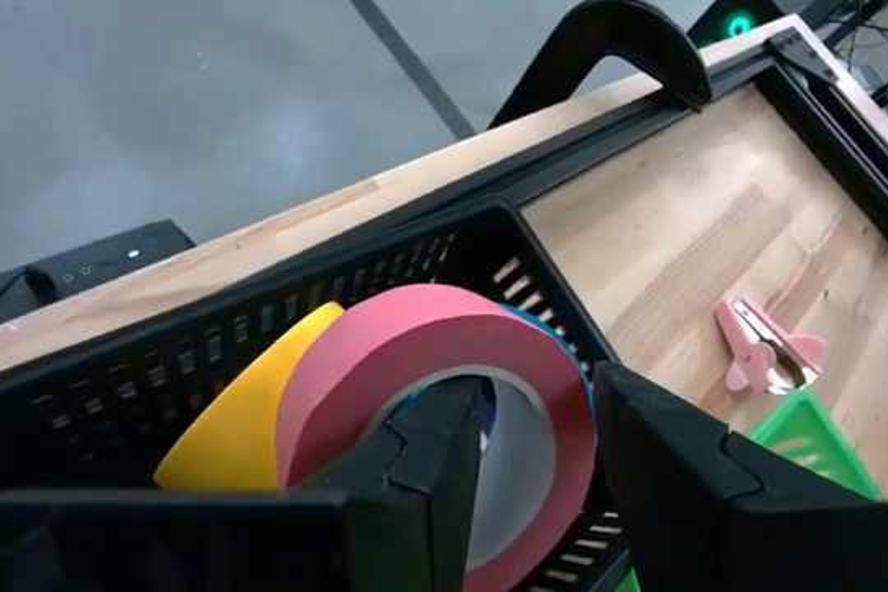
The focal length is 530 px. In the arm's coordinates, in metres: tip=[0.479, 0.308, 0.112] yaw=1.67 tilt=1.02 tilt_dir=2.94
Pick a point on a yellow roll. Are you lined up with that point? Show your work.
Yellow roll: at (250, 410)
Where the gripper would land if lowered straight down: (540, 393)
Error right in the picture: about -0.052 m
Error up in the picture: about 0.000 m
Picture right, in the arm's axes = (cos(yaw), sin(yaw)) = (cos(1.67), sin(1.67)) = (-0.099, 0.995)
Picture up, in the arm's axes = (-sin(yaw), cos(yaw)) = (-0.995, -0.099)
Move = error right * picture right + error up * picture up = -0.052 * (-0.099, 0.995) + 0.000 * (-0.995, -0.099) = (0.005, -0.052) m
New position = tip + move = (0.479, 0.308) + (0.005, -0.052) = (0.484, 0.256) m
Length of the move = sqrt(0.005^2 + (-0.052)^2) = 0.052 m
Lined up (within 0.02 m)? 0.052 >= 0.02, so no
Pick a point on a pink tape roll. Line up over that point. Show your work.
Pink tape roll: at (438, 334)
Where the gripper would land if lowered straight down: (540, 393)
Error right in the picture: about -0.027 m
Error up in the picture: about 0.000 m
Picture right, in the arm's axes = (cos(yaw), sin(yaw)) = (cos(1.67), sin(1.67)) = (-0.099, 0.995)
Picture up, in the arm's axes = (-sin(yaw), cos(yaw)) = (-0.995, -0.099)
Move = error right * picture right + error up * picture up = -0.027 * (-0.099, 0.995) + 0.000 * (-0.995, -0.099) = (0.003, -0.027) m
New position = tip + move = (0.479, 0.308) + (0.003, -0.027) = (0.482, 0.281) m
Length of the move = sqrt(0.003^2 + (-0.027)^2) = 0.027 m
Lined up before moving (within 0.02 m)? 0.027 >= 0.02, so no
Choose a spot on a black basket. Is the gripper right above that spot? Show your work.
Black basket: at (208, 356)
Where the gripper would land if lowered straight down: (540, 393)
Error right in the picture: about -0.066 m
Error up in the picture: about 0.018 m
Picture right, in the arm's axes = (cos(yaw), sin(yaw)) = (cos(1.67), sin(1.67)) = (-0.099, 0.995)
Picture up, in the arm's axes = (-sin(yaw), cos(yaw)) = (-0.995, -0.099)
Move = error right * picture right + error up * picture up = -0.066 * (-0.099, 0.995) + 0.018 * (-0.995, -0.099) = (-0.011, -0.067) m
New position = tip + move = (0.479, 0.308) + (-0.011, -0.067) = (0.468, 0.241) m
Length of the move = sqrt((-0.011)^2 + (-0.067)^2) = 0.068 m
Lined up (within 0.02 m)? 0.068 >= 0.02, so no
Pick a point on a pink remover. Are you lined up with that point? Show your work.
Pink remover: at (768, 344)
Where the gripper would land if lowered straight down: (540, 393)
Error right in the picture: about 0.172 m
Error up in the picture: about 0.086 m
Picture right, in the arm's axes = (cos(yaw), sin(yaw)) = (cos(1.67), sin(1.67)) = (-0.099, 0.995)
Picture up, in the arm's axes = (-sin(yaw), cos(yaw)) = (-0.995, -0.099)
Move = error right * picture right + error up * picture up = 0.172 * (-0.099, 0.995) + 0.086 * (-0.995, -0.099) = (-0.103, 0.163) m
New position = tip + move = (0.479, 0.308) + (-0.103, 0.163) = (0.376, 0.471) m
Length of the move = sqrt((-0.103)^2 + 0.163^2) = 0.193 m
Lined up (within 0.02 m)? 0.193 >= 0.02, so no
